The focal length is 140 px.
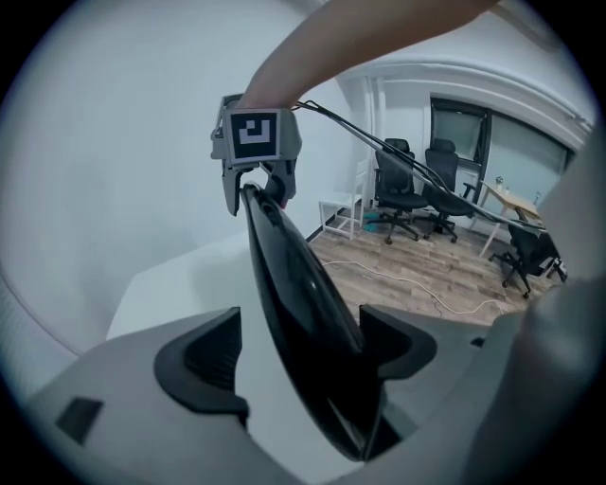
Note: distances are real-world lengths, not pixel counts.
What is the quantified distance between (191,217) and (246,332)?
75.0 centimetres

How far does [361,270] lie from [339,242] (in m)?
0.451

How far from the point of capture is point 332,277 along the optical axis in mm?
1219

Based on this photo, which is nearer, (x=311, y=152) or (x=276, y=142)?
(x=276, y=142)

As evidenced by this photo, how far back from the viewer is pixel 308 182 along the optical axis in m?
1.371

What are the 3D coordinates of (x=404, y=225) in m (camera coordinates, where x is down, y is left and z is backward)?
(-0.169, -1.250, -1.492)

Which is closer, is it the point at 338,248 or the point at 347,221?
the point at 338,248

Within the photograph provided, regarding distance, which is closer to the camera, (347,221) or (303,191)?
(303,191)

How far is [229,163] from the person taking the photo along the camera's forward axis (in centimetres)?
14.1

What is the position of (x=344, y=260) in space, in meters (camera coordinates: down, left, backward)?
(0.200, -0.425, -1.367)

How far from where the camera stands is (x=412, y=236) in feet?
4.923

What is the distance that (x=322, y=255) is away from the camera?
146.8 centimetres

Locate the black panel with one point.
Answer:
(283, 276)

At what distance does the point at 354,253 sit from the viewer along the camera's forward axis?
142.2 centimetres

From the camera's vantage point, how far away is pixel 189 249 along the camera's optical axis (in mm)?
701

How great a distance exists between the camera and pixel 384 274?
3.772ft

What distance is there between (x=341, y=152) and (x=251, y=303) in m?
2.085

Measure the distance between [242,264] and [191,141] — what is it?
2.420 feet
